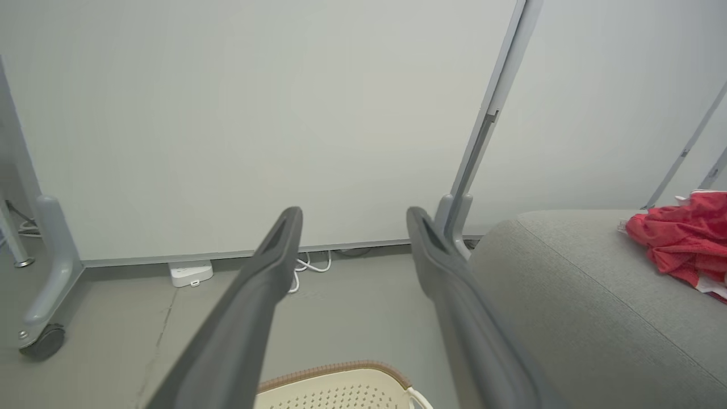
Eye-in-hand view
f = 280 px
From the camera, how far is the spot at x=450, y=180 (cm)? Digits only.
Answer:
82.9
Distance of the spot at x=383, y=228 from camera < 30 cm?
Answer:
No
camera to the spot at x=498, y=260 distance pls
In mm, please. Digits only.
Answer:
561
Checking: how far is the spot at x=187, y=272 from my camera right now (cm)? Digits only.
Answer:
68.5
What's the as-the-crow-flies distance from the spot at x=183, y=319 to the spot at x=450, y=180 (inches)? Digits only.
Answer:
30.3
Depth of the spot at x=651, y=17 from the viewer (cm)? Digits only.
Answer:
73.8
